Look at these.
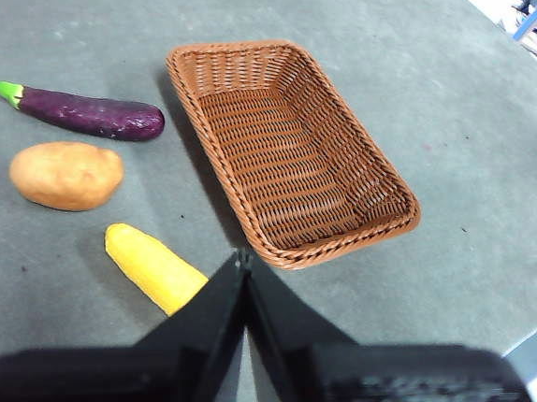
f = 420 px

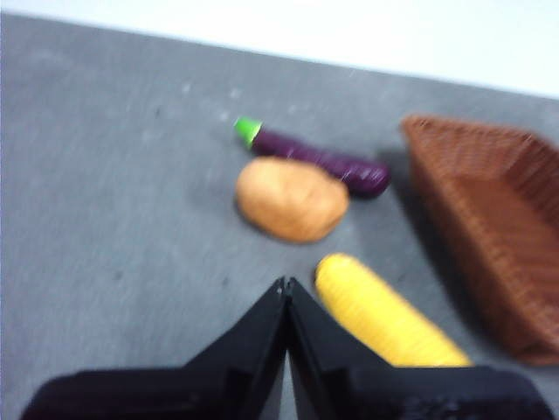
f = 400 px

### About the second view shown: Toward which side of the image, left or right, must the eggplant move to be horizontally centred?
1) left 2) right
1) left

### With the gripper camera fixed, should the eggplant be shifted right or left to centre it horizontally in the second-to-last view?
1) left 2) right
2) right

